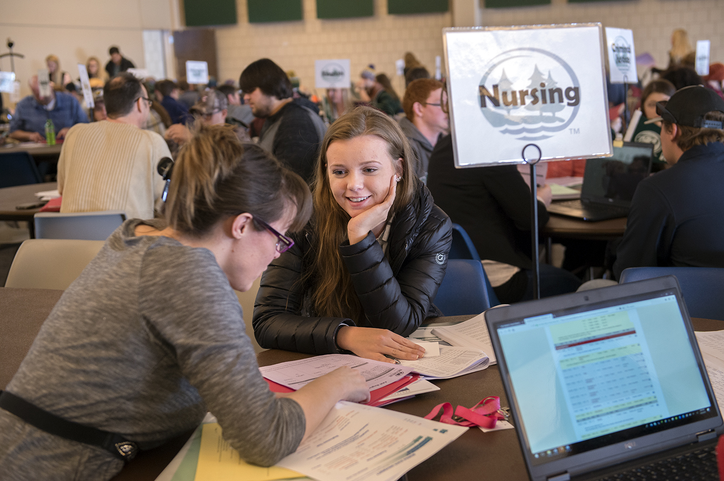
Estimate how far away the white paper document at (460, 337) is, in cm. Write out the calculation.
Endpoints: (431, 332), (484, 318)
Real size ≈ 13.3 cm
Size in pixels = √((484 - 431)² + (332 - 318)²) = 55 px
Focal length ≈ 580 px
Depth = focal length · real size / size in pixels = 580 · 13.3 / 55 = 140.3 cm
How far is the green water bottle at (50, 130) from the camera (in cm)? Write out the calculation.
Endpoints: (48, 118), (51, 145)
Real size ≈ 27.7 cm
Size in pixels = √((51 - 48)² + (145 - 118)²) = 27 px
Depth = focal length · real size / size in pixels = 580 · 27.7 / 27 = 595.0 cm
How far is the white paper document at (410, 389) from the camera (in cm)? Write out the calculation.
Endpoints: (381, 399), (438, 387)
Real size ≈ 10.9 cm
Size in pixels = √((438 - 381)² + (399 - 387)²) = 58 px
Depth = focal length · real size / size in pixels = 580 · 10.9 / 58 = 109.0 cm
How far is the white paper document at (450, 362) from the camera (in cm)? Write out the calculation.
Endpoints: (411, 370), (484, 353)
Real size ≈ 15.6 cm
Size in pixels = √((484 - 411)² + (370 - 353)²) = 75 px
Depth = focal length · real size / size in pixels = 580 · 15.6 / 75 = 120.6 cm
